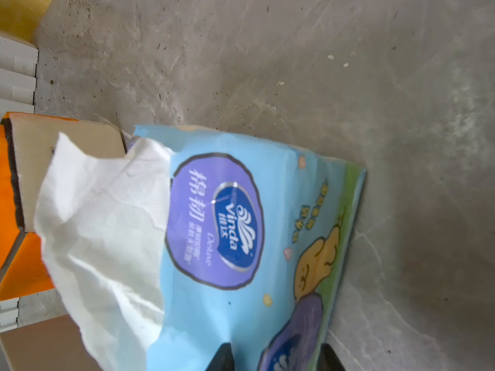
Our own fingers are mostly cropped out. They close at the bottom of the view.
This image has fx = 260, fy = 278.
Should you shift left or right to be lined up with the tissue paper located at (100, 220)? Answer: left
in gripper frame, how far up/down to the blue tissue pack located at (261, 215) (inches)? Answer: up by 1.9 in
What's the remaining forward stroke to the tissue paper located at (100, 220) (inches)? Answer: approximately 1.7 in
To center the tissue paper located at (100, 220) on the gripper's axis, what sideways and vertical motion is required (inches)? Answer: left by 3.2 in and up by 1.2 in
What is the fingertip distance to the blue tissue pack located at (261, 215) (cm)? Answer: approximately 5.0 cm
